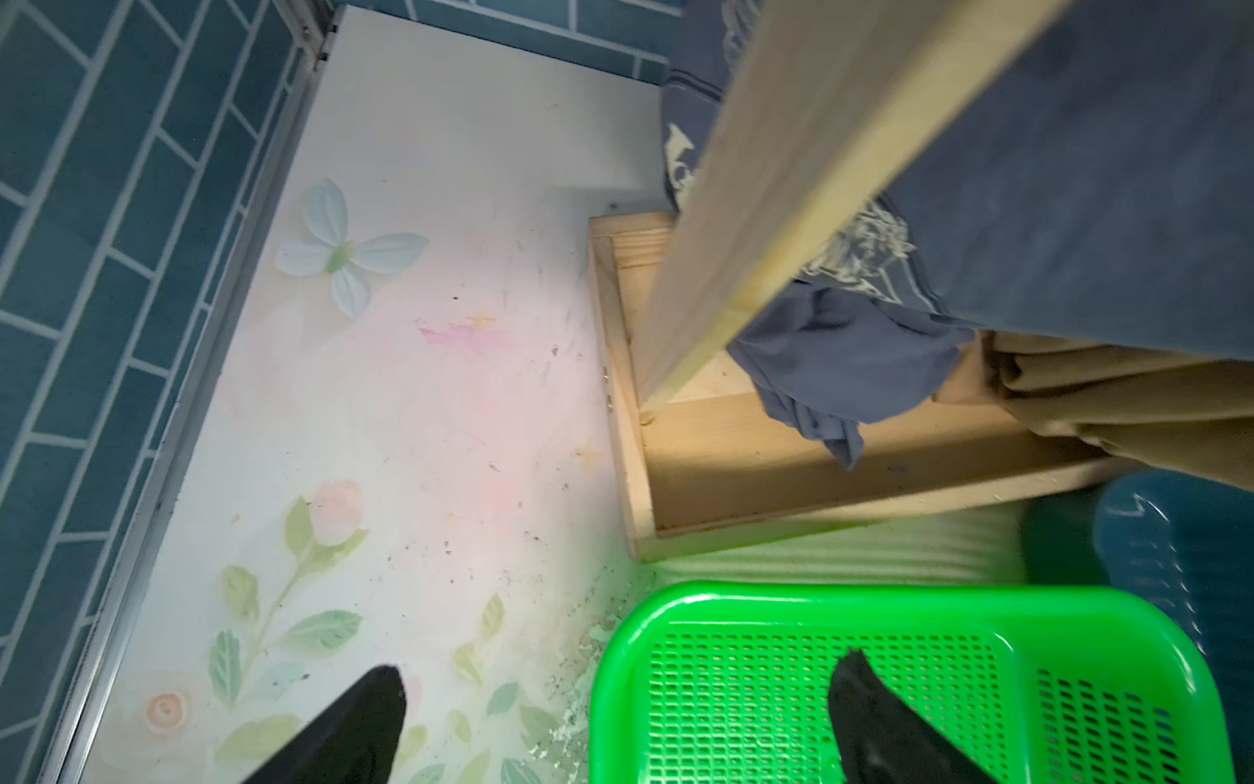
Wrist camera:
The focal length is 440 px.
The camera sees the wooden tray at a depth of 35.1 centimeters.
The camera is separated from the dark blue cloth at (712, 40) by 20.3 centimeters.
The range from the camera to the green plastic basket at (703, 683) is 32.4 centimeters.
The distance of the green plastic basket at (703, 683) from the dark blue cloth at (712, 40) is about 36.6 centimeters.
